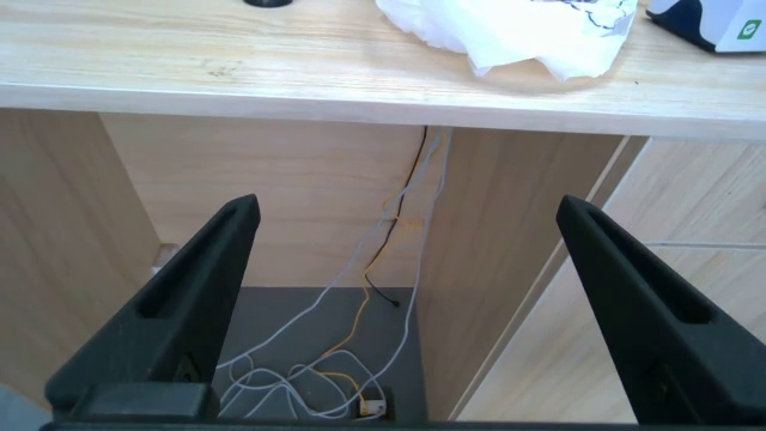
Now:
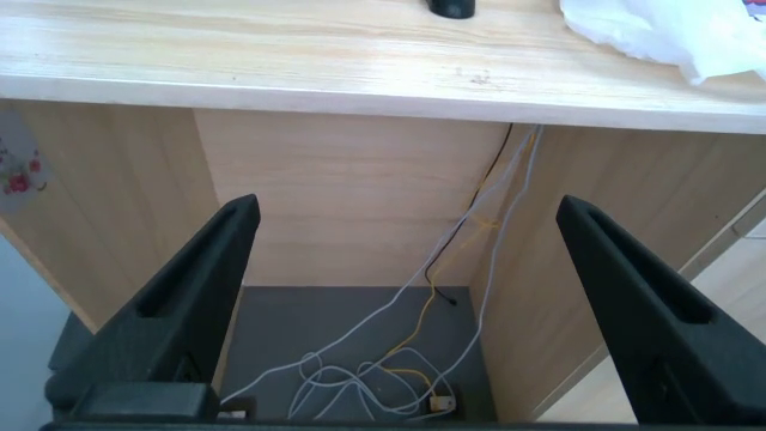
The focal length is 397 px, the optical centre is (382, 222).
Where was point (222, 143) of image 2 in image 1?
[133, 140]
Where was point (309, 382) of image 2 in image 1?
[237, 385]
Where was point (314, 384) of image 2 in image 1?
[242, 387]
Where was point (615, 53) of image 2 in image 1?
[415, 42]
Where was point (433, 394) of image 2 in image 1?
[361, 398]
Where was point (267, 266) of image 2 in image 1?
hidden
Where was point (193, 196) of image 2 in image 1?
[98, 195]
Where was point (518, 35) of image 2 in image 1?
[318, 24]
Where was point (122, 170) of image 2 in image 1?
out of view
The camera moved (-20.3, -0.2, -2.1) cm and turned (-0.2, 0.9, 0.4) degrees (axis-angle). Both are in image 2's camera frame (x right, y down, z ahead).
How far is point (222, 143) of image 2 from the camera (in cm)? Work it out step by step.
Match in image 1: (133, 140)
Lens distortion: small
Corrected for the turn = (133, 140) rotated by (0.2, -0.9, -0.4) degrees = (123, 140)
Parallax in x = 123 - 222 = -99 px
Pixels from centre = 123 - 382 = -259 px
Depth = (focal length * move right - pixels from centre * move ahead) / parallax = (397 * (-20.3) - (-259) * (-2.1)) / (-99) = (-8059.1 - 543.9) / (-99) = -8603 / (-99) = 86.9 cm
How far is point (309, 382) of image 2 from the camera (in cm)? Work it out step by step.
Match in image 1: (237, 385)
Lens distortion: small
Corrected for the turn = (237, 385) rotated by (0.2, -0.9, -0.4) degrees = (231, 385)
Parallax in x = 231 - 309 = -78 px
Pixels from centre = 231 - 382 = -151 px
Depth = (focal length * move right - pixels from centre * move ahead) / parallax = (397 * (-20.3) - (-151) * (-2.1)) / (-78) = (-8059.1 - 317.1) / (-78) = -8376.2 / (-78) = 107.4 cm
